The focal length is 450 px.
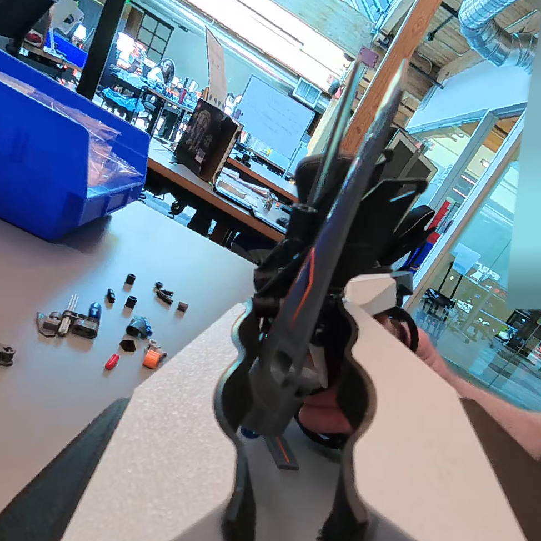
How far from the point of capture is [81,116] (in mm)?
559

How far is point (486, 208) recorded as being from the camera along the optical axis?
4.47 m

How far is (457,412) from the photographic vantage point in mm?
83

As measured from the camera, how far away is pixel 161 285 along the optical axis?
0.44 meters

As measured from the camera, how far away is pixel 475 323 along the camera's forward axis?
451.4 centimetres

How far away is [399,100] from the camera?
0.495 feet

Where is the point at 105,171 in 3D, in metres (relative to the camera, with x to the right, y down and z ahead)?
(-0.180, -0.100, 0.538)

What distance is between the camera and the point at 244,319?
0.12 metres

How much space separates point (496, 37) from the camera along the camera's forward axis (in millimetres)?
4295

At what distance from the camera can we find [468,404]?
8.5 cm
